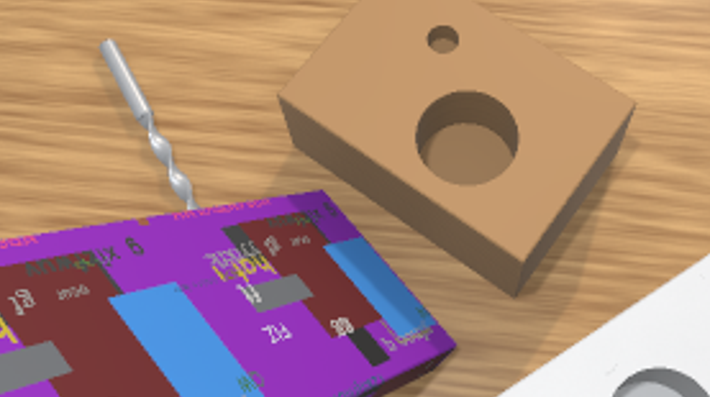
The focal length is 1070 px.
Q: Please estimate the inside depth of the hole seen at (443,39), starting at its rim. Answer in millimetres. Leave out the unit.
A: 8
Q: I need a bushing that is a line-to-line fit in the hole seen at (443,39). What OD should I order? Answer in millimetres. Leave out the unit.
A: 9
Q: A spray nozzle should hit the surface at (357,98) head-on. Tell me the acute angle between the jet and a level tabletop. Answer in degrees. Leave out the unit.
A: 90
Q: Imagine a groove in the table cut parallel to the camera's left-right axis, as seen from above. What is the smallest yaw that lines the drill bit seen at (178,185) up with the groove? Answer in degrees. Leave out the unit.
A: 61
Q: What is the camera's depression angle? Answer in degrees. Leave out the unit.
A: 70
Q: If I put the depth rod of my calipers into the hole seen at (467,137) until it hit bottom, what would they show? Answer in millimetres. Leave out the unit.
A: 23
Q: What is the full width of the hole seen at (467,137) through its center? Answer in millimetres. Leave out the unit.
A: 28
